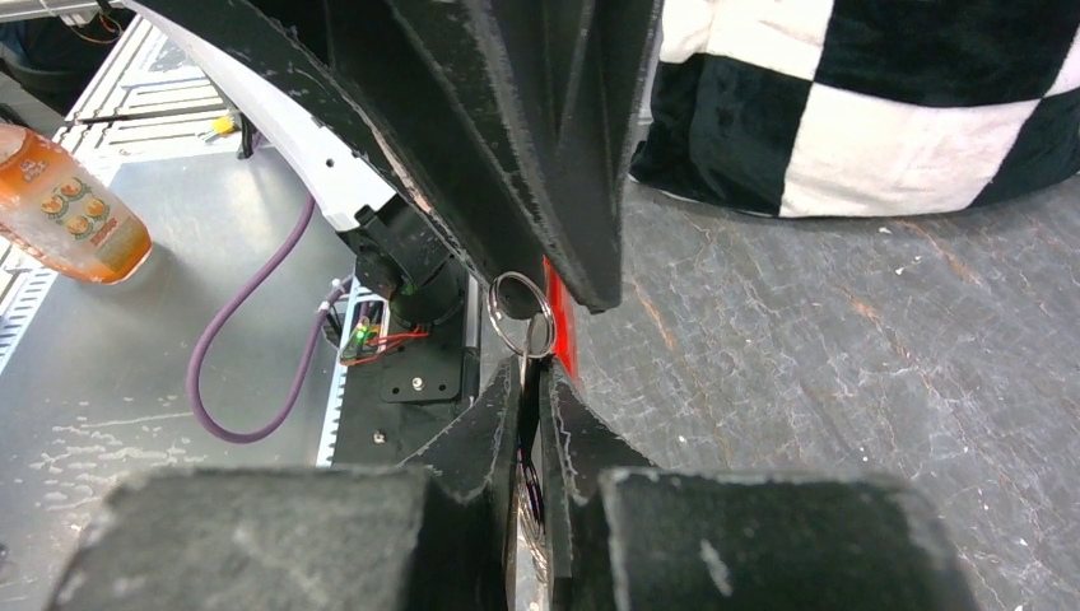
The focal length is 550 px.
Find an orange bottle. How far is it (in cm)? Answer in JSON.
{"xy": [69, 222], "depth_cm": 50.0}
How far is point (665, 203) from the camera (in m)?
0.56
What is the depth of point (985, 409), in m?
0.41
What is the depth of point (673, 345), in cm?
47.0
